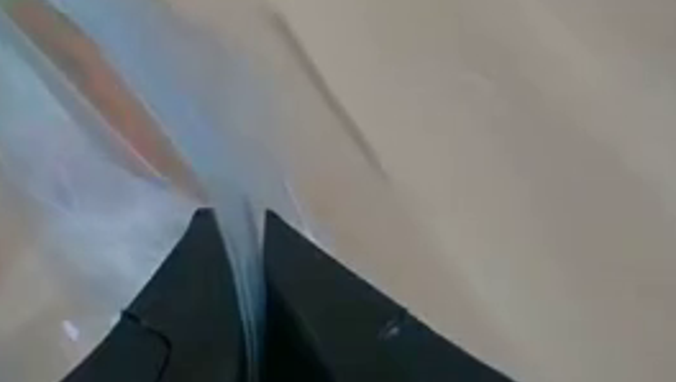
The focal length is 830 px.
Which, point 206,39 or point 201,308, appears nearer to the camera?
point 201,308

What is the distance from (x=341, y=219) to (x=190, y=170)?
42 millimetres

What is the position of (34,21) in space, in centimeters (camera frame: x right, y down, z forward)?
(-9.0, -5.0, 23.4)

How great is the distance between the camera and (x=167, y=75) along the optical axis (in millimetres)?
223

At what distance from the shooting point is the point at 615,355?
0.630ft

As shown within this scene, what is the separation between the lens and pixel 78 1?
9.15 inches

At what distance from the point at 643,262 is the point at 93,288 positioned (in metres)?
0.129

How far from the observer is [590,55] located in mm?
208

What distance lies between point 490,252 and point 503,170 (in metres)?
0.019

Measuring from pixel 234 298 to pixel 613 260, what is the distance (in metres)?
0.135

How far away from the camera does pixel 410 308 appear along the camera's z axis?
199 millimetres

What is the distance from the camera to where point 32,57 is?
0.761 ft

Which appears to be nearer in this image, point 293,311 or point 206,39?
point 293,311

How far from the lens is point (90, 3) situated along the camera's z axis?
0.231 metres

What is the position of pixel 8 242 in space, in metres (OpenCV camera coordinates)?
(-0.090, 0.015, 0.219)

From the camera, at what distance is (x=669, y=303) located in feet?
0.634

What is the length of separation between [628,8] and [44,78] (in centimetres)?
15.4

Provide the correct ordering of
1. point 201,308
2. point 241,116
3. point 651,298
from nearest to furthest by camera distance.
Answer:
point 201,308, point 651,298, point 241,116

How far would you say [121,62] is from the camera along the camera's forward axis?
0.227 m

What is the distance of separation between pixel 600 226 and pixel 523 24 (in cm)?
5.1

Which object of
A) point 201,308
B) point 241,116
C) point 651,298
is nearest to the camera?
point 201,308

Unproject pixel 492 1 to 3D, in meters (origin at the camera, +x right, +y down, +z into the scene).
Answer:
(0.037, -0.047, 0.214)
